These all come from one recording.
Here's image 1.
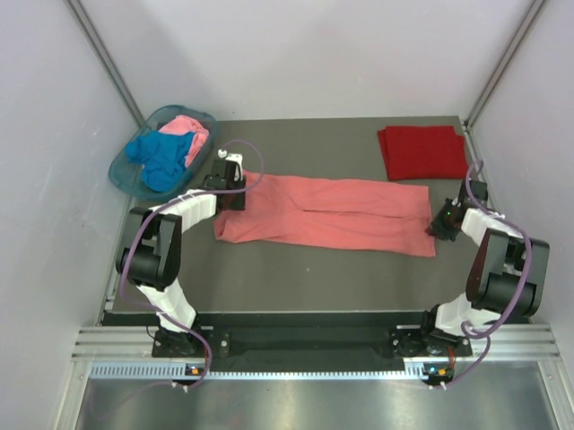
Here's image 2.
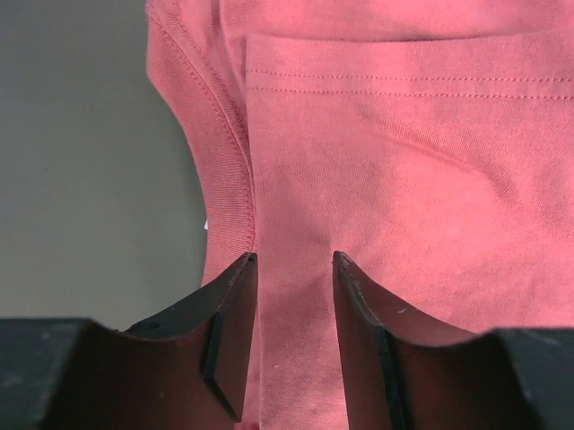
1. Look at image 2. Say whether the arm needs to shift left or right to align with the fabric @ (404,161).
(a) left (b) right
b
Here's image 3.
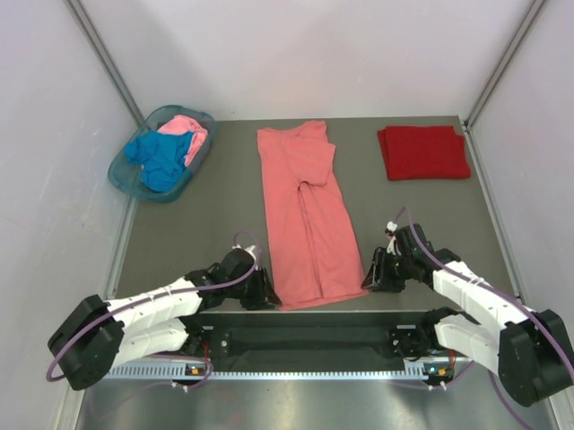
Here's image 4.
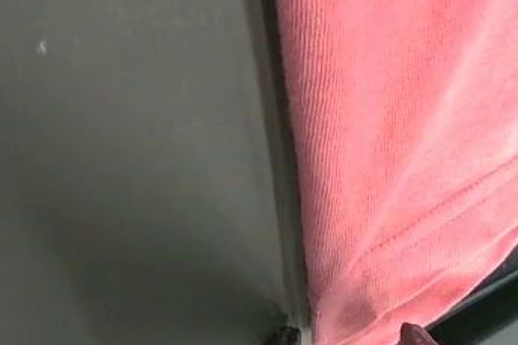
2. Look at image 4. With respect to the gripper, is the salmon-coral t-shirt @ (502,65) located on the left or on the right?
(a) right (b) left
a
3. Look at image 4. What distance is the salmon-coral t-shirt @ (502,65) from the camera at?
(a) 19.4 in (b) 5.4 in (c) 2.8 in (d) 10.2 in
b
